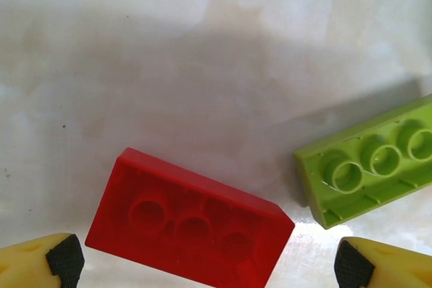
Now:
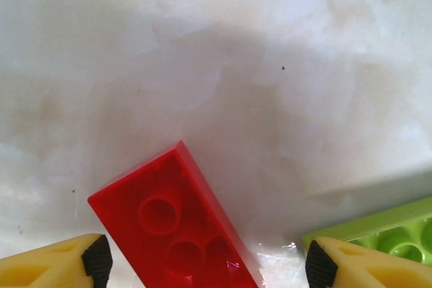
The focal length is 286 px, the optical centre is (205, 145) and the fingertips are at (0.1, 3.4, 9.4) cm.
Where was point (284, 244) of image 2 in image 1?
[276, 163]
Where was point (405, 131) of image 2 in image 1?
[376, 49]
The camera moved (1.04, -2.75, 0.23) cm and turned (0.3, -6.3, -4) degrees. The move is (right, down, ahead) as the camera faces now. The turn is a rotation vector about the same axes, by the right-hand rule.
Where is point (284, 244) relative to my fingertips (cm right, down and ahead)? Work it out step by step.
Match in image 1: (276, 163)
Lens distortion: small
With the camera's turn undone = (276, 163) rotated by (-0.3, 6.3, 4) degrees = (309, 171)
Shift in y = 171 − 244 = -73 px
Pixels from centre = 171 − 145 = 26 px
Depth = (focal length × move down − pixels from centre × move ahead) ÷ shift = (286 × (-2.75) − 26 × 0.23) ÷ (-73) = (-786.5 − 5.98) ÷ (-73) = -792.48 ÷ (-73) = 10.9 cm
Right of the camera = (x − centre x) × depth ÷ focal length = (284 − 205) × 10.9 ÷ 286 = 3.0 cm
Down from the camera = (y − centre y) × depth ÷ focal length = (244 − 145) × 10.9 ÷ 286 = 3.8 cm
From the fingertips = (right, down, depth) − fingertips = (3.0, 3.8, 10.9) − (0.1, 3.4, 9.4) = (2.9, 0.4, 1.5) cm
If I closed now, would that point be between the fingertips? maybe
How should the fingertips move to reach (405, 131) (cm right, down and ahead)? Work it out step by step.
Match in image 1: (376, 49)
Lens distortion: small
With the camera's turn undone = (376, 49) rotated by (-0.3, 6.3, 4) degrees = (428, 57)
Shift in y = 57 − 131 = -74 px
Pixels from centre = 57 − 145 = -88 px
Depth = (focal length × move down − pixels from centre × move ahead) ÷ shift = (286 × (-2.75) − (-88) × 0.23) ÷ (-74) = (-786.5 − (-20.24)) ÷ (-74) = -766.26 ÷ (-74) = 10.4 cm
Right of the camera = (x − centre x) × depth ÷ focal length = (405 − 205) × 10.4 ÷ 286 = 7.3 cm
Down from the camera = (y − centre y) × depth ÷ focal length = (131 − 145) × 10.4 ÷ 286 = -0.5 cm
From the fingertips = (right, down, depth) − fingertips = (7.3, -0.5, 10.4) − (0.1, 3.4, 9.4) = (7.2, -3.9, 1.0) cm
If I closed now, would that point be between the fingertips? no
